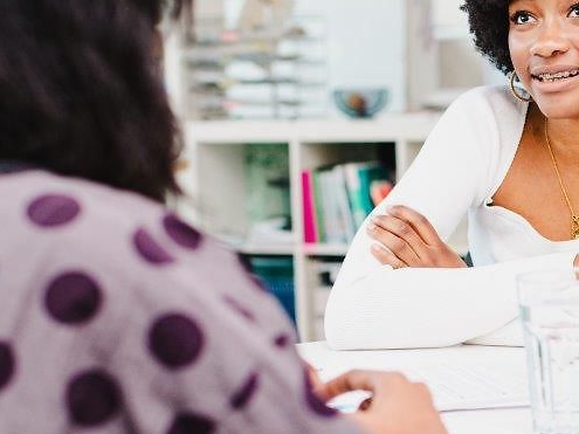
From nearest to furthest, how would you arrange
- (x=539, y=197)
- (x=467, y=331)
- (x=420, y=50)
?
(x=467, y=331) → (x=539, y=197) → (x=420, y=50)

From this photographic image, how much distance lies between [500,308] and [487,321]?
22mm

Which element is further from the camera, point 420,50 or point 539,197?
point 420,50

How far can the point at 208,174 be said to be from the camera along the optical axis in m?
4.07

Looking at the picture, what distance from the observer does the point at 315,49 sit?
4049 mm

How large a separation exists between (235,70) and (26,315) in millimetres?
3381

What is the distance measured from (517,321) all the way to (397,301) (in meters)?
0.15

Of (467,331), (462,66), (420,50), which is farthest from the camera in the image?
(462,66)

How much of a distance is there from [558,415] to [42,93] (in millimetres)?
638

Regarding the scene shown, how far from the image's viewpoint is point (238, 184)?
4165mm

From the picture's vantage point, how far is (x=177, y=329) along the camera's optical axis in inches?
28.9

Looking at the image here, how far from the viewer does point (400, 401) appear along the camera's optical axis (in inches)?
39.7

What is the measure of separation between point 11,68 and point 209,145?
3.31 metres

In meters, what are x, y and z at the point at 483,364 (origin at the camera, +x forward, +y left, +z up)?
(1.61, -0.22, -0.16)

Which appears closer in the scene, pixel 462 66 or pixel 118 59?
pixel 118 59

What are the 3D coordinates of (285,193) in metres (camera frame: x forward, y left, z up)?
(4.14, 0.01, 0.07)

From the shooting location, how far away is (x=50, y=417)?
0.73 meters

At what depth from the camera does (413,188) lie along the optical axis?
2105mm

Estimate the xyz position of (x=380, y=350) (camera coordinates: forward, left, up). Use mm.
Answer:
(1737, -110, -160)

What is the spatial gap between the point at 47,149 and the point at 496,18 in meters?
1.65

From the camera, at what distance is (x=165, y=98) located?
0.86m

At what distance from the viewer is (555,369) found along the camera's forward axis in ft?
4.10

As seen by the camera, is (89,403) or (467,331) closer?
(89,403)
